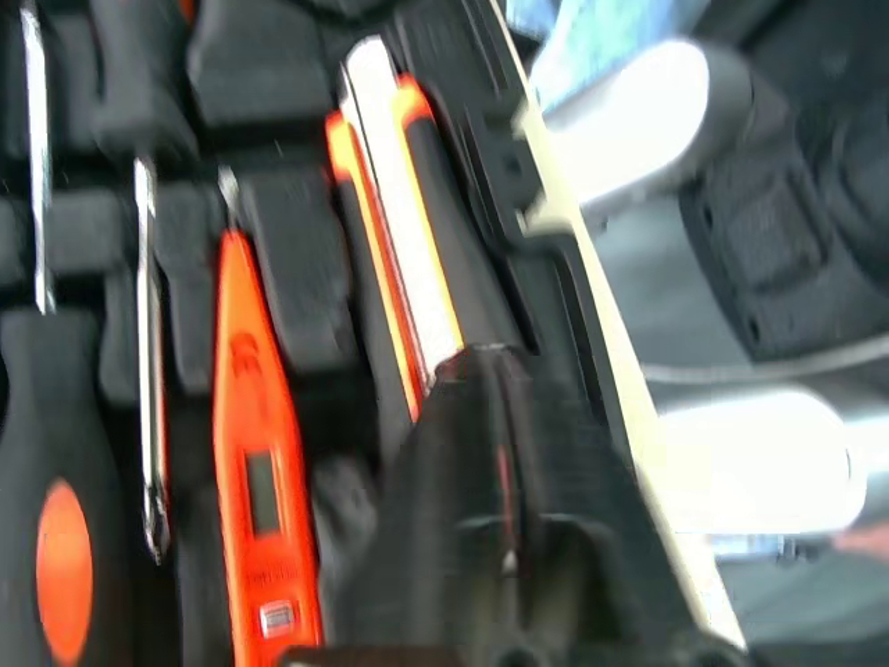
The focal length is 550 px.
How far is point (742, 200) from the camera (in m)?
0.315
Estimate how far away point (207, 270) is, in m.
0.126
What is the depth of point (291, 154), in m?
0.153
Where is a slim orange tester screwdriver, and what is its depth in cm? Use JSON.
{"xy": [257, 443], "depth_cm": 11.3}
